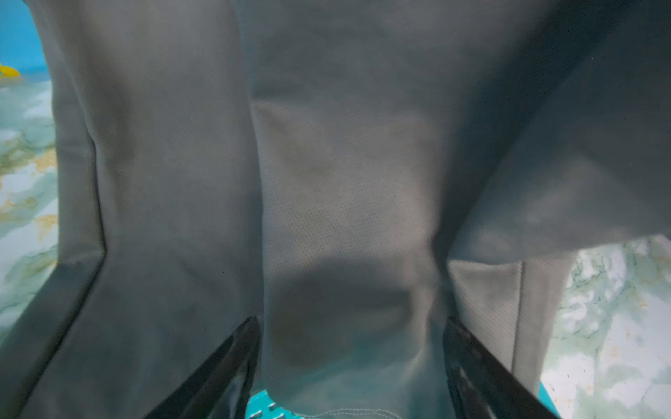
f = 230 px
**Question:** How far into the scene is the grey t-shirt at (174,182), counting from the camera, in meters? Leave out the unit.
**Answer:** 0.129

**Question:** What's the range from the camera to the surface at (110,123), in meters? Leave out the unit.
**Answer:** 0.125

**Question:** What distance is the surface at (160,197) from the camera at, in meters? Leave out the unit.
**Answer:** 0.128

